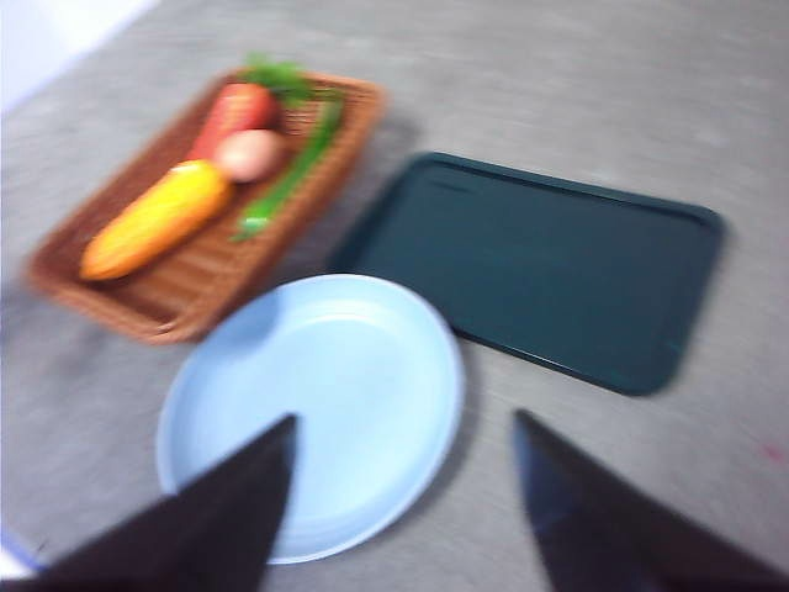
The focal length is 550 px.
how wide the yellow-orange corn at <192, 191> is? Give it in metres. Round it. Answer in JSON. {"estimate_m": 0.05}
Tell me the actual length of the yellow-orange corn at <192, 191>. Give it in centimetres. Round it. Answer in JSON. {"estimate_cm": 14}
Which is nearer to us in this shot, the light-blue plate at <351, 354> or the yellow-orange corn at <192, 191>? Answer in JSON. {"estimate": "light-blue plate"}
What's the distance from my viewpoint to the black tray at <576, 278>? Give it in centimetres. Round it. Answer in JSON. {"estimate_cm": 39}
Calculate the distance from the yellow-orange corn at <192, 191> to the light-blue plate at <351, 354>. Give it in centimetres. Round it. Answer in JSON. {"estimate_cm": 21}
